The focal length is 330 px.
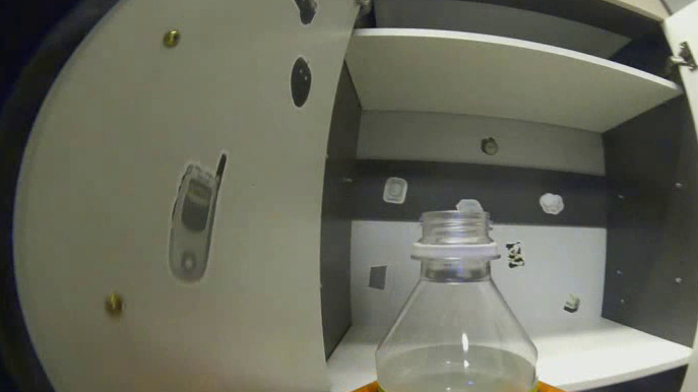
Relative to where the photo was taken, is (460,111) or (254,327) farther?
(460,111)

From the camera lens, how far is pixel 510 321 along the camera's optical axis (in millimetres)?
91

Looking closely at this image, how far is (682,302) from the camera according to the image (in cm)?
22.6

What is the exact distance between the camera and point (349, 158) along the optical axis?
49.6cm

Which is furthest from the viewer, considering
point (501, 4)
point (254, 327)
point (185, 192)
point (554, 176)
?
point (554, 176)

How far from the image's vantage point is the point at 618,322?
37.0 centimetres

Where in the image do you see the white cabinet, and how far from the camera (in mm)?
(501, 74), 386 mm

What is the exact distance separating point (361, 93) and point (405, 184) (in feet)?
0.615

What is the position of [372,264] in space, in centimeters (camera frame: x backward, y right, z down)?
(-52.5, 3.6, 12.7)

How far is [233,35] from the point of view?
0.127m

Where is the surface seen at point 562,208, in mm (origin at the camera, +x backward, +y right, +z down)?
(-471, 363, 16)

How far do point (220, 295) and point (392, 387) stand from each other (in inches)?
3.41

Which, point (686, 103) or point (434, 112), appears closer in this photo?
point (686, 103)

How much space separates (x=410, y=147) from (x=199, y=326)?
484mm

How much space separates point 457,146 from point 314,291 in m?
0.389

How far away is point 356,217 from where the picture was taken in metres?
0.542

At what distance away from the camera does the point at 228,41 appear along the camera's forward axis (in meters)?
0.125

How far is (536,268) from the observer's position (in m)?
0.467
